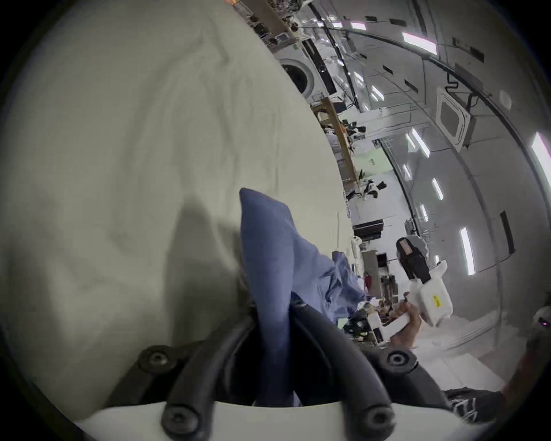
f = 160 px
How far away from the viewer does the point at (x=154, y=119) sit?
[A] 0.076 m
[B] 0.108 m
A
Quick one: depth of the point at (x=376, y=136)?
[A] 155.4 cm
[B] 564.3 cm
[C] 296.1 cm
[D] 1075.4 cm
B
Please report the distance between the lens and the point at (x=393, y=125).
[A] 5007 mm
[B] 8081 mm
A
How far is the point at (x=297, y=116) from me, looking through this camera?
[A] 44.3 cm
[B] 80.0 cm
A
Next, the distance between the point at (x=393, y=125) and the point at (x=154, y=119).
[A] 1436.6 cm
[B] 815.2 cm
B
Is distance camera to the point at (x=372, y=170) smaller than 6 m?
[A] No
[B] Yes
B
